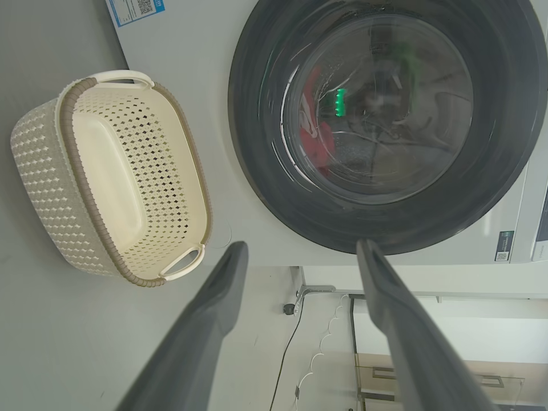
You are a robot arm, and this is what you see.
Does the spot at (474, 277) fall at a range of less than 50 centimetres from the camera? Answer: No
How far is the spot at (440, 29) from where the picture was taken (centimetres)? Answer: 40.5
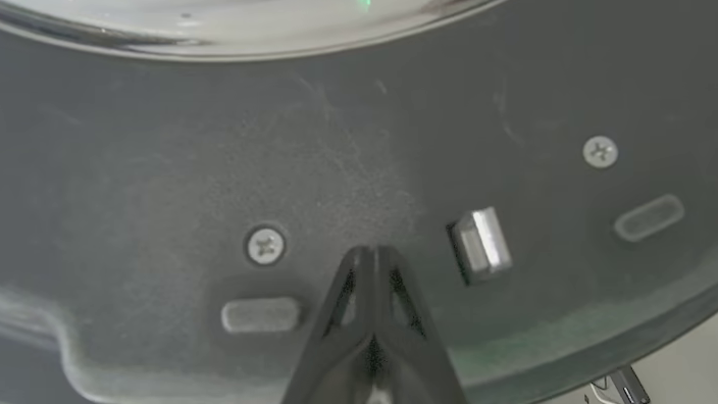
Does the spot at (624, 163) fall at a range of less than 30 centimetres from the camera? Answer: Yes
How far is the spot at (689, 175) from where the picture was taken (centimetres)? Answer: 15.0
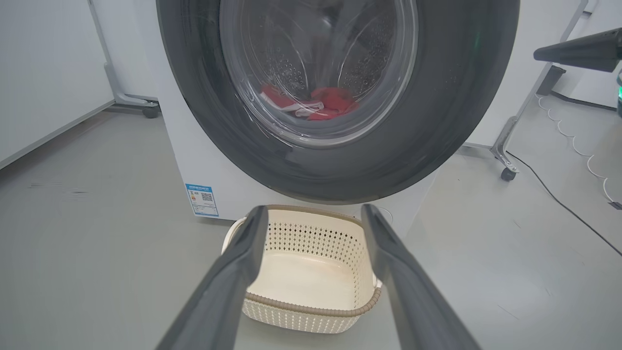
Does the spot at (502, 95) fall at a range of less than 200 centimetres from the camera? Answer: Yes
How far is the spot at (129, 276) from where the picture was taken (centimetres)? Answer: 52.8
